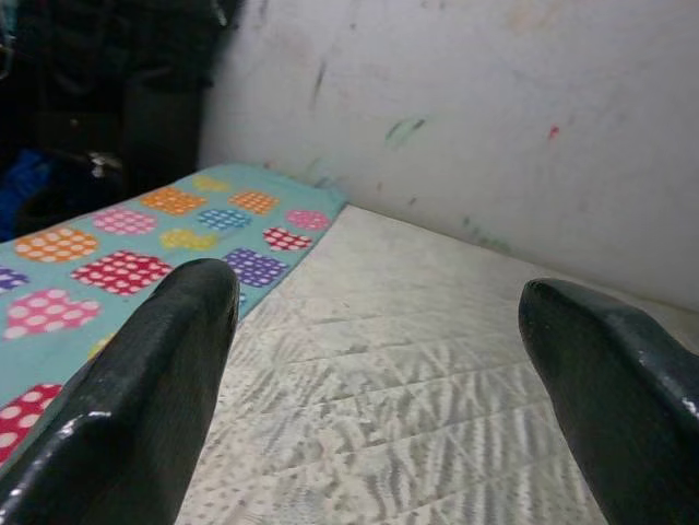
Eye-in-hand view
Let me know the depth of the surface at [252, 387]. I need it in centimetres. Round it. 62 centimeters
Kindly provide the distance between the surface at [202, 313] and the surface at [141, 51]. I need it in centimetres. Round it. 122 centimeters
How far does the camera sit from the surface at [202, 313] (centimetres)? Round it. 8 centimeters
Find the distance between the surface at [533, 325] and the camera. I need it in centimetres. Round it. 10 centimeters
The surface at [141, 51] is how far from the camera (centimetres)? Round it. 107 centimeters
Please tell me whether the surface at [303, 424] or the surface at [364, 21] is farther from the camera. The surface at [364, 21]
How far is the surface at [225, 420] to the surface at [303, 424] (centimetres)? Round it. 10 centimeters
